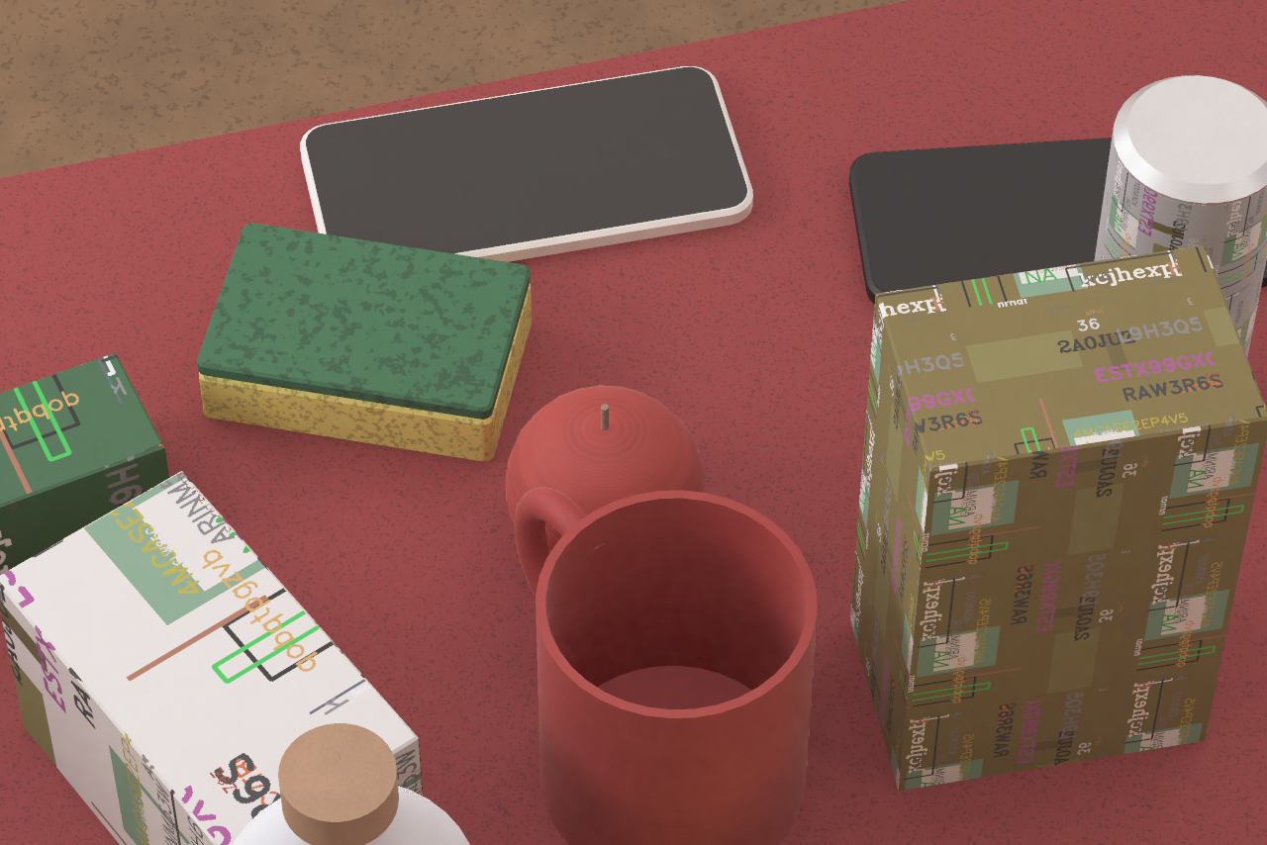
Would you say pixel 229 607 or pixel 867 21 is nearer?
pixel 229 607

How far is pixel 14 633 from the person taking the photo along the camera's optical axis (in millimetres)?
1183

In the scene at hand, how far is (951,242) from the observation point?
1.347 m

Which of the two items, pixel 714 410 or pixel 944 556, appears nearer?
pixel 944 556

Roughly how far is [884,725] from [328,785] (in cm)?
27.0

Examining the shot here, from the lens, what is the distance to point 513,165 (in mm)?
1368

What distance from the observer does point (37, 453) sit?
4.104 feet

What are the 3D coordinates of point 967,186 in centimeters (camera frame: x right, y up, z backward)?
(11.5, 8.1, -136.3)

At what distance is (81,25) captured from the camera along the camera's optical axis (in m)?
2.739

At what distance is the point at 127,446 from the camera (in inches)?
49.32

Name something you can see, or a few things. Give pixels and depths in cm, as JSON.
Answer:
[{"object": "sponge", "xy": [366, 341], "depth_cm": 129.2}, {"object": "box", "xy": [1051, 514], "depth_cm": 112.0}]

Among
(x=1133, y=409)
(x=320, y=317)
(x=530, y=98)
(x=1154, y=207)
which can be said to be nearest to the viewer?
(x=1133, y=409)

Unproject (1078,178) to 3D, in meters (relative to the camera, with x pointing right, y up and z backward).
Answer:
(0.153, 0.084, -1.366)

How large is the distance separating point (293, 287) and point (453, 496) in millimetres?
88

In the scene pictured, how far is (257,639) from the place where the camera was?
1157 mm

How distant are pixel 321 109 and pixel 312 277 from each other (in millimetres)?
1395

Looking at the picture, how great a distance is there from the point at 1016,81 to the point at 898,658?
0.976 feet

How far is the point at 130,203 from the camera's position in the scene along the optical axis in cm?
136.8
